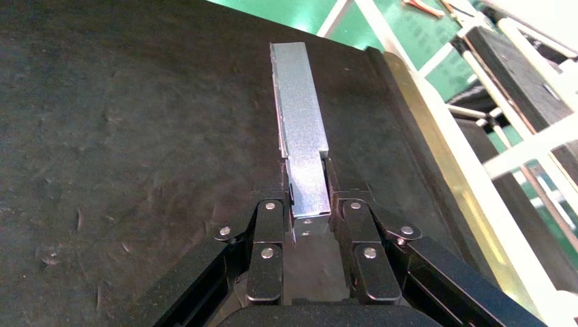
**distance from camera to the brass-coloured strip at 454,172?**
13.0 inches.

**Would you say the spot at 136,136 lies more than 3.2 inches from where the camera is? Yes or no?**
Yes.

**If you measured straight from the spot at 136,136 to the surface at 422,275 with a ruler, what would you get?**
6.8 inches.

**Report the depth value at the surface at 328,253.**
8.2 inches.

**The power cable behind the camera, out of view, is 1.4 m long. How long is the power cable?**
1.4 m

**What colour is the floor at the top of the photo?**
The floor is green.

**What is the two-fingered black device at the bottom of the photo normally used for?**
Gripping and holding objects.

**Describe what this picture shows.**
A black gripper holds a long silver metal piece over a dark, scuffed surface, with pale frame bars and a green floor beyond it.

